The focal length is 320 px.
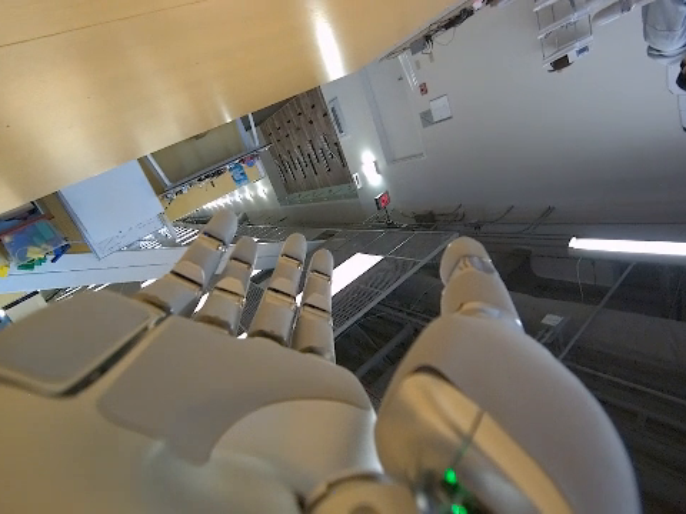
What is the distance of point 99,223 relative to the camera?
3977 mm

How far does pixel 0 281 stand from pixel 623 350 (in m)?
6.565

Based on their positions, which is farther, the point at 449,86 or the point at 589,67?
the point at 449,86

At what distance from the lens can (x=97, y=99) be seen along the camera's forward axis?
1.614 feet

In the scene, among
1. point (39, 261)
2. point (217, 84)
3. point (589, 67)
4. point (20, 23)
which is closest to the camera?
point (20, 23)

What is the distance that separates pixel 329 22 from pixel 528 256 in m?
3.859

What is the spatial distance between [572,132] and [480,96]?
945mm

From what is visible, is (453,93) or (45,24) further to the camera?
(453,93)

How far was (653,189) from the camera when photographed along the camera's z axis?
10.084ft

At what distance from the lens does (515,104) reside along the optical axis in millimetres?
3463

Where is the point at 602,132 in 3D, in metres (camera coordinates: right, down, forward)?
(2.346, -1.052, 3.120)

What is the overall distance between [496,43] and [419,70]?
34.64 inches

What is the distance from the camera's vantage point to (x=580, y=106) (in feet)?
10.273

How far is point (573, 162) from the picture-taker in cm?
336.9

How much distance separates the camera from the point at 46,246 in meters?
3.552

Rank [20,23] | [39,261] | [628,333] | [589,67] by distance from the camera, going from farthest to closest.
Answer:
1. [39,261]
2. [589,67]
3. [628,333]
4. [20,23]

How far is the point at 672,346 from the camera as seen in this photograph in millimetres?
2153

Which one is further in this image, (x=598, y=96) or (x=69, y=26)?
(x=598, y=96)

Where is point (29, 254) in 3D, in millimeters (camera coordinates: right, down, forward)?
(-3741, -25, 3476)

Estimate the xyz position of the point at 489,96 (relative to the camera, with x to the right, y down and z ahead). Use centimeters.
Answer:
(155.5, -159.7, 358.9)

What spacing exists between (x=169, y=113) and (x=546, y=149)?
12.347 feet

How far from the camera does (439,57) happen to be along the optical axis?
3.748 meters

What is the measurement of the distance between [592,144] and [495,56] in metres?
1.224
